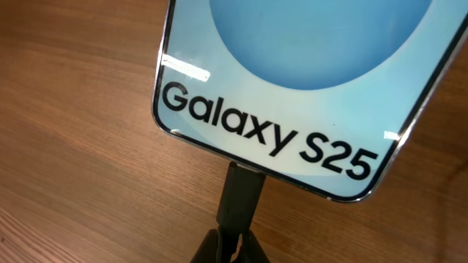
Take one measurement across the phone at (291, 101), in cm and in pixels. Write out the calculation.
Actual size ≈ 7.4 cm
Edges: (153, 101), (427, 101)
Size in pixels = 427 - 153 = 274 px
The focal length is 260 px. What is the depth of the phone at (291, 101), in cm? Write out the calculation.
Distance = focal length · actual size / size in pixels = 260 · 7.4 / 274 = 7.0 cm
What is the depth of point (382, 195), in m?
0.267
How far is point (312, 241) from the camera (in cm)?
27.0
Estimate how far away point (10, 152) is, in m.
0.384
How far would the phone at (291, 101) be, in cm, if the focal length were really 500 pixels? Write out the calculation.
Distance = focal length · actual size / size in pixels = 500 · 7.4 / 274 = 13.5 cm
